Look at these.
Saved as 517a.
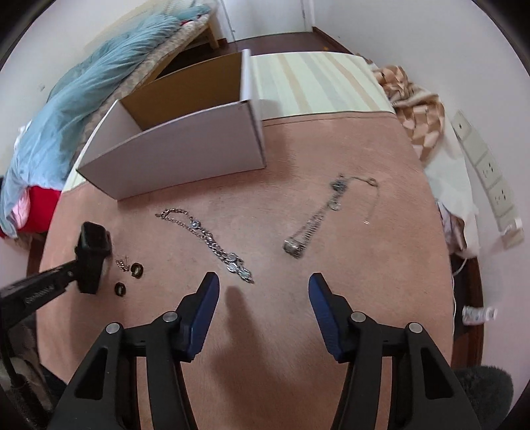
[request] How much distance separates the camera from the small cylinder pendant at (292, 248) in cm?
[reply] Somewhere near 14.1 cm.
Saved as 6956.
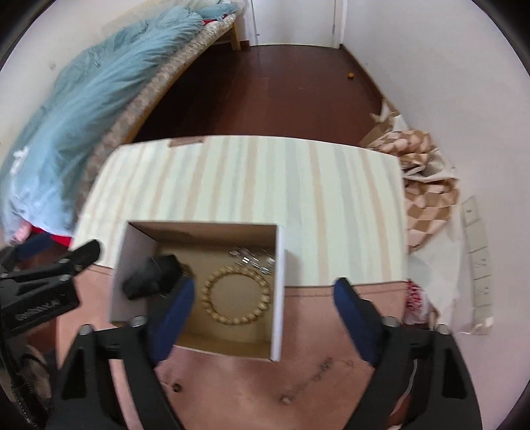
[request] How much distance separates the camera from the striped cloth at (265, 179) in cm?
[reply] 28.8 cm or so.
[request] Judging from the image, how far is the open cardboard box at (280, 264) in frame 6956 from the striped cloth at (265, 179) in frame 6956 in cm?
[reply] 15.6 cm or so.
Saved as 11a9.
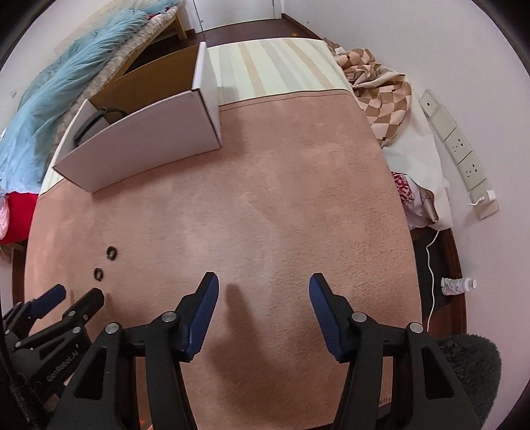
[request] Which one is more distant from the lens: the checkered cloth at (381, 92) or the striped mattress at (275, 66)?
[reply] The checkered cloth.
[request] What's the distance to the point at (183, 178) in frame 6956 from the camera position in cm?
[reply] Roughly 30.3 cm from the viewpoint.
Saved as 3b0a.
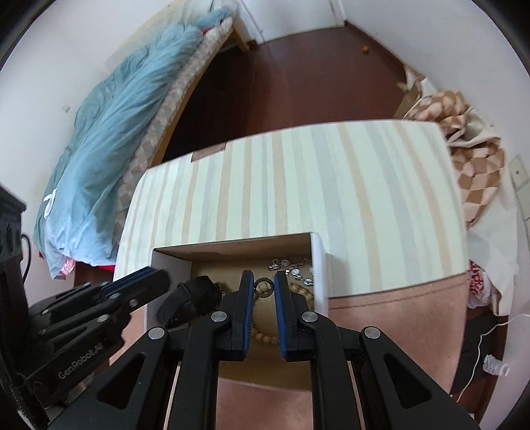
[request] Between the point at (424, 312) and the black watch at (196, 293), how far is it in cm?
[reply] The distance is about 23.5 cm.
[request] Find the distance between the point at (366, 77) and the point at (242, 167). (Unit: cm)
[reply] Just about 112.3 cm.
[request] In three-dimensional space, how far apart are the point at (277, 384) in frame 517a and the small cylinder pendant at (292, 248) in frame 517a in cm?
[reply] Roughly 9.9 cm.
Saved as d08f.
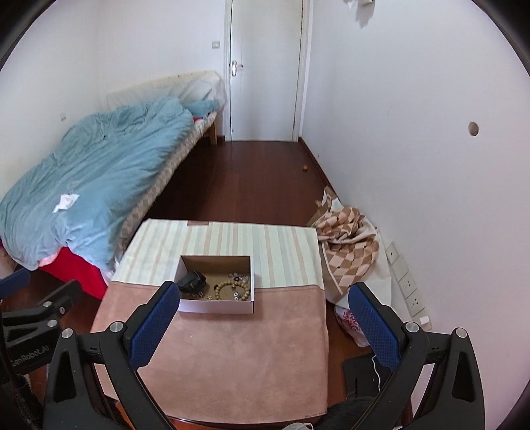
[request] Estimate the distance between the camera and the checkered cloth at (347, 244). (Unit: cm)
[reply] Depth: 91.9 cm.
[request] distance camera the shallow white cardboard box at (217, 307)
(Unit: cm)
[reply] About 40.3 cm.
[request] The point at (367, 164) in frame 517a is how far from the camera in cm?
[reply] Roughly 15.9 cm from the viewpoint.
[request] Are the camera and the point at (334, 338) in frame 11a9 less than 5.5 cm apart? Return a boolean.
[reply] false
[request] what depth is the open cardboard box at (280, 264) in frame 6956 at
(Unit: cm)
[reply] The camera is 16.8 cm from the open cardboard box at (280, 264) in frame 6956.
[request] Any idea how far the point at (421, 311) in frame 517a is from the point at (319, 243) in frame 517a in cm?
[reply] Best guess: 9.7 cm.
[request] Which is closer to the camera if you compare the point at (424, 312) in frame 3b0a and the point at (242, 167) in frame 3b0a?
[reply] I'd say the point at (424, 312) in frame 3b0a.
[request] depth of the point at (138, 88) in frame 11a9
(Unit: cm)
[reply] Around 18.1 cm.
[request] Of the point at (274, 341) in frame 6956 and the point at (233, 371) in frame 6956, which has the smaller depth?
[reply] The point at (274, 341) in frame 6956 sits closer.
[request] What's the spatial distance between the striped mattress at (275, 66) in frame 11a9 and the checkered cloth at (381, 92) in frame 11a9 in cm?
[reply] approx 48.9 cm
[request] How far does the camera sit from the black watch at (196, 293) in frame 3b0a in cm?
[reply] 19.0 cm, roughly.
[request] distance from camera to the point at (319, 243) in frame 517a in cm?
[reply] Maybe 14.1 cm.
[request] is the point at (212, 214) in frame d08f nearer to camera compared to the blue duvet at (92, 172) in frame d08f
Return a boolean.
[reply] false
